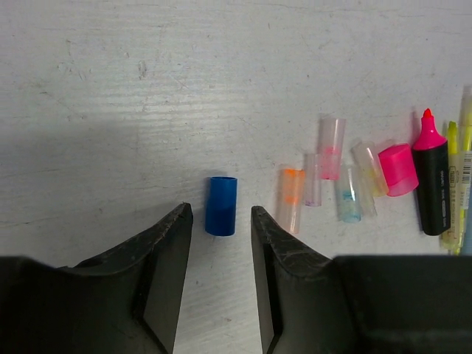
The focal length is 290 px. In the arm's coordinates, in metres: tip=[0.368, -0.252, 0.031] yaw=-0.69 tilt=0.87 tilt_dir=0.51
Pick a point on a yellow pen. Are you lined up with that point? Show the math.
Yellow pen: at (451, 237)
Going straight down, the gripper lands at: (218, 211)
Error right in the picture ≈ 0.209 m
Error up in the picture ≈ -0.039 m
Picture right, in the arm's axes = (cos(yaw), sin(yaw)) = (cos(-0.69), sin(-0.69)) = (0.771, -0.637)
Picture up, in the arm's axes = (-sin(yaw), cos(yaw)) = (0.637, 0.771)
Move = error right * picture right + error up * picture up = 0.209 * (0.771, -0.637) + (-0.039) * (0.637, 0.771) = (0.136, -0.163) m
Goal = tip + move = (0.368, -0.252) + (0.136, -0.163) = (0.504, -0.415) m
Length of the move = sqrt(0.136^2 + (-0.163)^2) = 0.212 m
Lined up (within 0.02 m)? 0.212 >= 0.02, so no
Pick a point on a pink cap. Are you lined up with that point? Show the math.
Pink cap: at (397, 164)
Going straight down, the gripper lands at: (218, 211)
Error right in the picture ≈ 0.131 m
Error up in the picture ≈ 0.024 m
Picture right, in the arm's axes = (cos(yaw), sin(yaw)) = (cos(-0.69), sin(-0.69)) = (0.771, -0.637)
Picture up, in the arm's axes = (-sin(yaw), cos(yaw)) = (0.637, 0.771)
Move = error right * picture right + error up * picture up = 0.131 * (0.771, -0.637) + 0.024 * (0.637, 0.771) = (0.116, -0.065) m
Goal = tip + move = (0.368, -0.252) + (0.116, -0.065) = (0.484, -0.317) m
Length of the move = sqrt(0.116^2 + (-0.065)^2) = 0.133 m
Lined up (within 0.02 m)? 0.133 >= 0.02, so no
